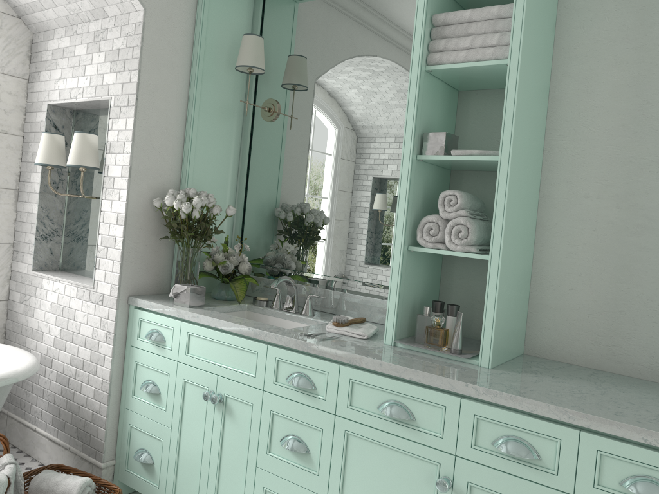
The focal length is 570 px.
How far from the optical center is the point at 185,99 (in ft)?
11.3

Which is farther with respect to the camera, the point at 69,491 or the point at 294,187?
the point at 294,187

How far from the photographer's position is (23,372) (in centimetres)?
295

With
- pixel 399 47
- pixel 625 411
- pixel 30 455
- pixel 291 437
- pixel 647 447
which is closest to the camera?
pixel 647 447

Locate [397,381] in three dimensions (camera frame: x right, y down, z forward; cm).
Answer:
(26, 62, 222)

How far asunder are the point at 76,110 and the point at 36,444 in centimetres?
217

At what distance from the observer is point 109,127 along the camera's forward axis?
3.29 metres

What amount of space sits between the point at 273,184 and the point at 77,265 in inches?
55.2

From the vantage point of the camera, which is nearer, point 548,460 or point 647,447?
point 647,447

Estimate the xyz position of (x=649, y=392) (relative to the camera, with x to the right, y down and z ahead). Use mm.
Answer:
(1217, 644, 2172)

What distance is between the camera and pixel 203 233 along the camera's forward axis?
3.25 metres

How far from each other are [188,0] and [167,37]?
0.94ft

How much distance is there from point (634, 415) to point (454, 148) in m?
1.28

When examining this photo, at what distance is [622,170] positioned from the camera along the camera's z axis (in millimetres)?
2454

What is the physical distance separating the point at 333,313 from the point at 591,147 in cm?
161

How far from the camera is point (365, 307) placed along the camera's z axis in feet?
10.3

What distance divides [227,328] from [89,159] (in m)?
1.37

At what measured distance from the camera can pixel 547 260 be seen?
261cm

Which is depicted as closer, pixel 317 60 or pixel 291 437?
pixel 291 437

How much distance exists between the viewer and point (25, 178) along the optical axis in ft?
12.5

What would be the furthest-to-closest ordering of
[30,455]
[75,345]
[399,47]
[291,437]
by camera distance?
[30,455]
[75,345]
[399,47]
[291,437]

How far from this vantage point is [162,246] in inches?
133

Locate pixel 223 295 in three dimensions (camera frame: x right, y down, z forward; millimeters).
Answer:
(-626, 429, 3371)
